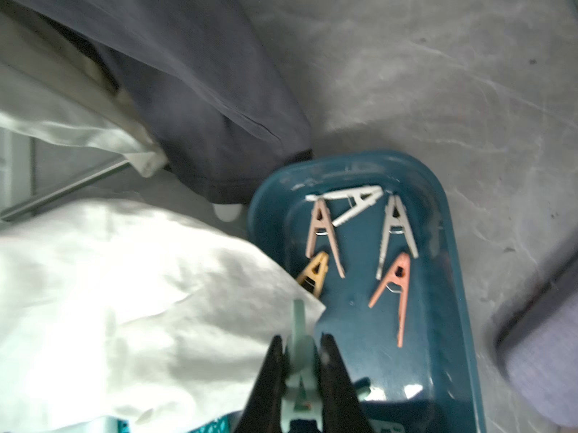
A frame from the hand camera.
Determine the distance from pixel (551,402) to pixel (443,98). Report lengths in millimeters. Number only. 250
Who's closer to the camera, pixel (468,366) or pixel (351,204)? pixel (468,366)
Give me the range from the camera to pixel (551,402). Report lengths in millimeters. Number only. 169
Quick one: depth of pixel (443,98), in millimeters? Number only. 243
